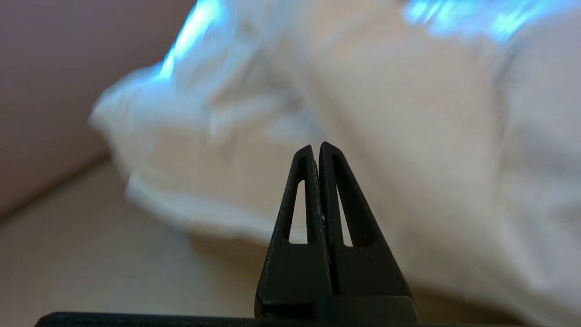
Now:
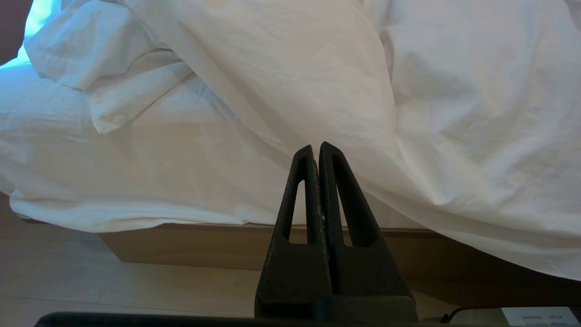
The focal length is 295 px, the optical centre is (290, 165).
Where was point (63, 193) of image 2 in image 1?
[168, 183]
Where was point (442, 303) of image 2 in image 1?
out of view
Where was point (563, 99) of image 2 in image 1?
out of view
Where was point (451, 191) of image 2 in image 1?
[553, 275]
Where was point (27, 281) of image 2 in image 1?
[122, 248]
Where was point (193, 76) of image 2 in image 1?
[299, 106]
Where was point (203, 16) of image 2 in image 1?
[325, 60]
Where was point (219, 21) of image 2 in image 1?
[338, 66]
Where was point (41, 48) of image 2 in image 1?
[184, 65]
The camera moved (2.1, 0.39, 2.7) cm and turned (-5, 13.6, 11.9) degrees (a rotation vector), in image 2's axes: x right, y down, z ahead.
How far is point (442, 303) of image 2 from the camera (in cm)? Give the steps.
Same point in image 1: out of view, so can't triangulate
Estimated depth ~ 65.2 cm
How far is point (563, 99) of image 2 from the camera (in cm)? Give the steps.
Same point in image 1: out of view, so can't triangulate
Estimated depth ~ 31.1 cm
